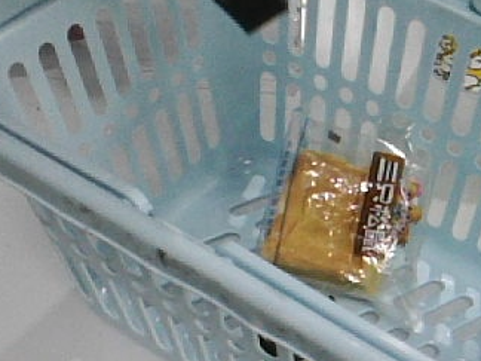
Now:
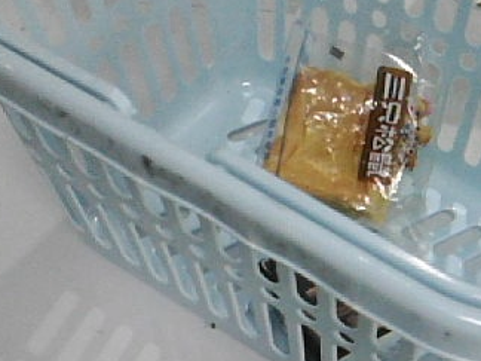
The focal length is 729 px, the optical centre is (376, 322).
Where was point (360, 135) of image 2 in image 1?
[355, 214]
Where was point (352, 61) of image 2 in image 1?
[348, 145]
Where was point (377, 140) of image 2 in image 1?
[372, 218]
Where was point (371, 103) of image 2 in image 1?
[366, 184]
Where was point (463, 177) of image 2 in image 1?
[452, 250]
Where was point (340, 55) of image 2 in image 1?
[337, 139]
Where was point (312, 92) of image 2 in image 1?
[311, 174]
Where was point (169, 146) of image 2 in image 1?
[182, 239]
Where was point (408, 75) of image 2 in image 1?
[401, 159]
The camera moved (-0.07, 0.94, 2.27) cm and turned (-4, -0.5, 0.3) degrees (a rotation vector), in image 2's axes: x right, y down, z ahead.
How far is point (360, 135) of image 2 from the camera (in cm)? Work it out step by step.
Same point in image 1: (355, 214)
Lens distortion: small
Corrected for the turn = (355, 214) rotated by (4, 0.5, -0.3) degrees = (360, 161)
Shift in y = 161 − 135 = 26 px
Pixels from centre = 161 − 322 = -161 px
Depth = (focal length × move down − pixels from centre × move ahead) / shift = (729 × 0.94 − (-161) × 2.27) / 26 = (685.26 − (-365.47)) / 26 = 1050.73 / 26 = 40.4 cm
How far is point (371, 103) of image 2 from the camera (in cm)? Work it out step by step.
Same point in image 1: (366, 184)
Lens distortion: small
Corrected for the turn = (366, 184) rotated by (4, 0.5, -0.3) degrees = (371, 131)
Shift in y = 131 − 103 = 28 px
Pixels from centre = 131 − 322 = -191 px
Depth = (focal length × move down − pixels from centre × move ahead) / shift = (729 × 0.94 − (-191) × 2.27) / 28 = (685.26 − (-433.57)) / 28 = 1118.83 / 28 = 40.0 cm
